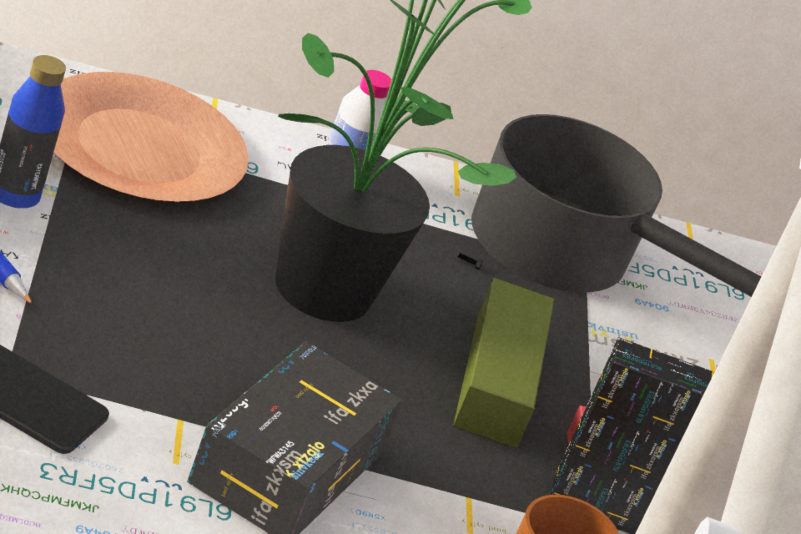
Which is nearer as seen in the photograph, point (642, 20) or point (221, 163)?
point (221, 163)

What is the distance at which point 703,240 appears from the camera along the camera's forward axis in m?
2.63

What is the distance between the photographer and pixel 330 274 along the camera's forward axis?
2.27 m

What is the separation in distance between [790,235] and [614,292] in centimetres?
75.7

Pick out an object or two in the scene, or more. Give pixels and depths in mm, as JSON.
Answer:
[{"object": "plate", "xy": [148, 138], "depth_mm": 2455}, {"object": "box", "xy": [294, 441], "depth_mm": 2055}]

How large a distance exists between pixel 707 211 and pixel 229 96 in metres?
0.57

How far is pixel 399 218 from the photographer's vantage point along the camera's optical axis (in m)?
2.27

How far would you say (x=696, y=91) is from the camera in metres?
2.84

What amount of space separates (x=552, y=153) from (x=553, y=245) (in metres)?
0.16

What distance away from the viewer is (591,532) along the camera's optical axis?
2088mm

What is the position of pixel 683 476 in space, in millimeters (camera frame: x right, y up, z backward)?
(209, -155, -1863)

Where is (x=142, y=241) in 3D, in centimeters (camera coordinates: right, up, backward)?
(-23.7, 2.3, -232.3)

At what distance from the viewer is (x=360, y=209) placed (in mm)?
2258

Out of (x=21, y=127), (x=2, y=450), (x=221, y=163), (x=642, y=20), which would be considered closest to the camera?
(x=2, y=450)

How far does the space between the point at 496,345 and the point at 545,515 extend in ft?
0.78

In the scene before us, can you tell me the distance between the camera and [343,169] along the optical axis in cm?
230.0

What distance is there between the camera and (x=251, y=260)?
2352 mm

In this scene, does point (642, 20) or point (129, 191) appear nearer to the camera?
point (129, 191)
